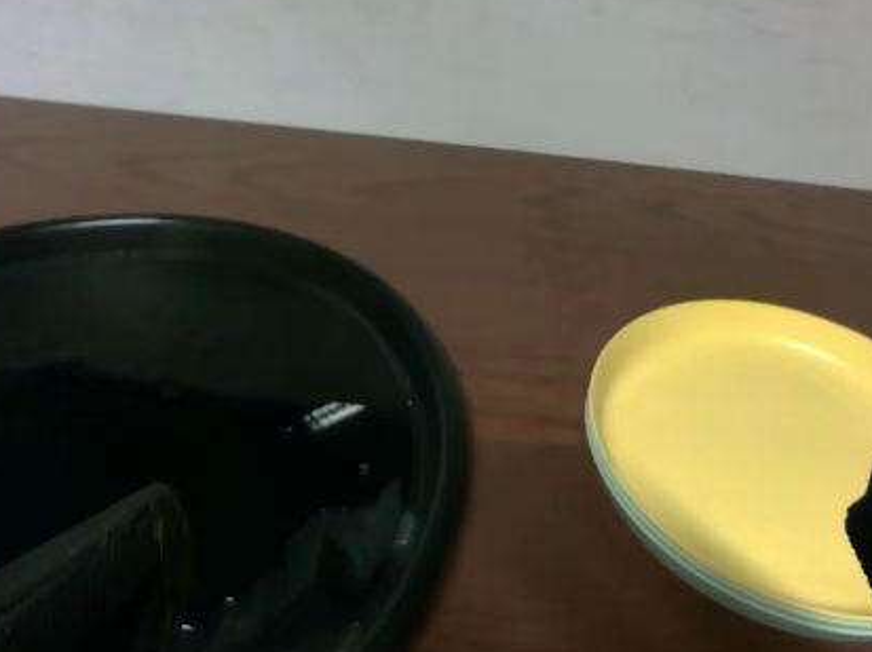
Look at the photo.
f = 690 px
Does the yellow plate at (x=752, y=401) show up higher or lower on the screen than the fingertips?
higher
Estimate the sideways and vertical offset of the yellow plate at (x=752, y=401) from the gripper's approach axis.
right by 0.127 m / down by 0.133 m
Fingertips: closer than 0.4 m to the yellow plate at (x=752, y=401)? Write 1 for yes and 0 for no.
1
